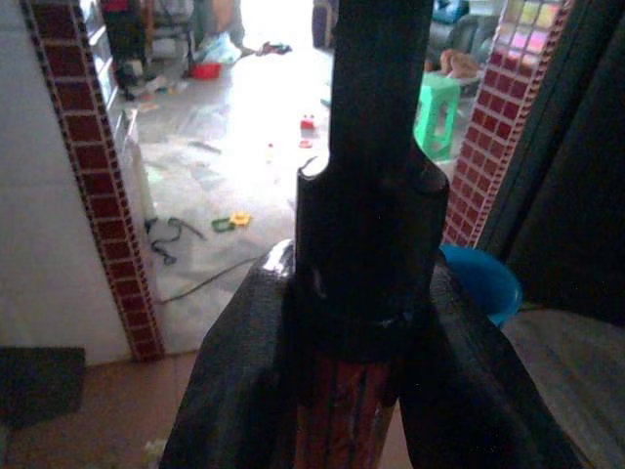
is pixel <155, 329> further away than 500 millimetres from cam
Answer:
yes
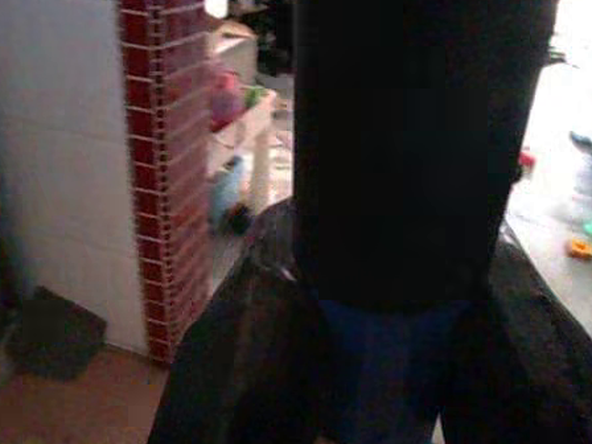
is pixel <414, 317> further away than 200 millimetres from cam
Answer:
no
